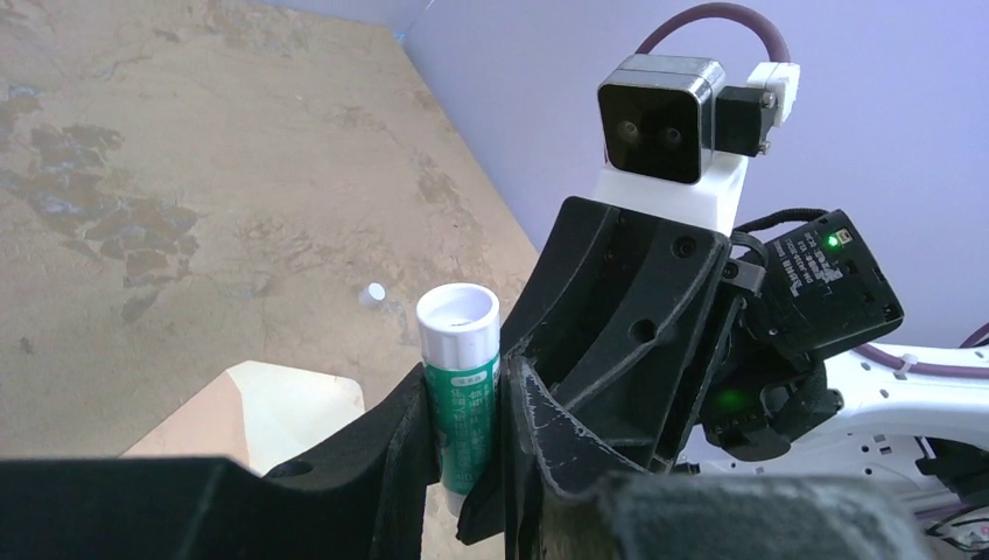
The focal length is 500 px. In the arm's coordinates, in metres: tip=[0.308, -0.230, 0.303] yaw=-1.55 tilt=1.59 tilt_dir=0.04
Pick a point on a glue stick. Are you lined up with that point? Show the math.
Glue stick: pixel (457, 350)
Going straight down, the gripper lands: below the picture
Error right in the picture ≈ -0.022 m
Error up in the picture ≈ -0.016 m, ignoring height (the point only appears above the landing spot because of the viewpoint)
Picture right, in the arm's axes = (cos(yaw), sin(yaw)) = (cos(-1.55), sin(-1.55)) = (0.021, -1.000)
Picture up, in the arm's axes = (-sin(yaw), cos(yaw)) = (1.000, 0.021)
Move = error right × picture right + error up × picture up = -0.022 × (0.021, -1.000) + (-0.016) × (1.000, 0.021) = (-0.016, 0.022) m
Target = tip + move = (0.308, -0.230) + (-0.016, 0.022) = (0.292, -0.208) m
Distance to move = √((-0.016)² + 0.022²) = 0.027 m
Lined up (within 0.02 m)? 0.027 ≥ 0.02, so no
